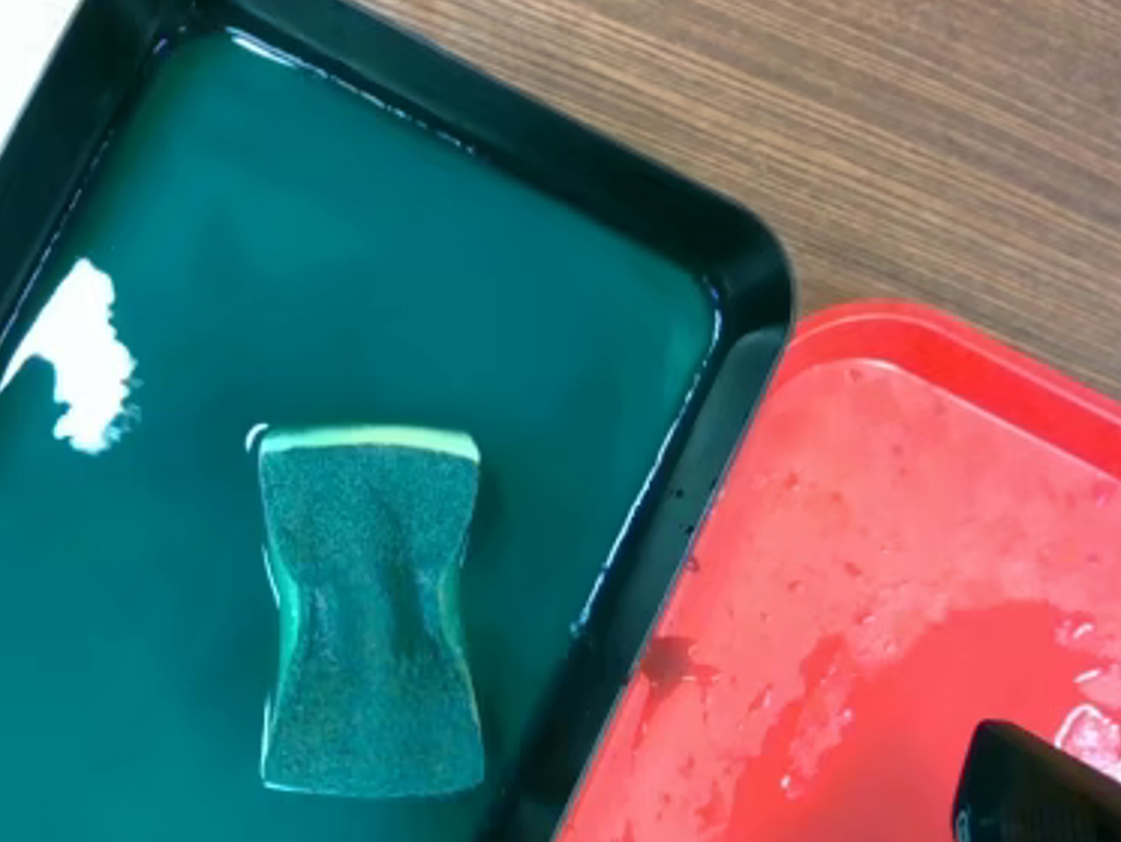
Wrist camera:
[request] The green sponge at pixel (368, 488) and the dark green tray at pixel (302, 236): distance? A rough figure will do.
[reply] Approximately 8 centimetres
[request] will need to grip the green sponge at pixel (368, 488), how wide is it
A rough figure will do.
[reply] Approximately 4 centimetres
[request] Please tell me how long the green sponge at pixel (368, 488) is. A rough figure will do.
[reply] Approximately 9 centimetres
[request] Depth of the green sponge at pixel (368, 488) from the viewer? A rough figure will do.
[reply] Approximately 24 centimetres
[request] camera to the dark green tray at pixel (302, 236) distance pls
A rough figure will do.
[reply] Approximately 27 centimetres
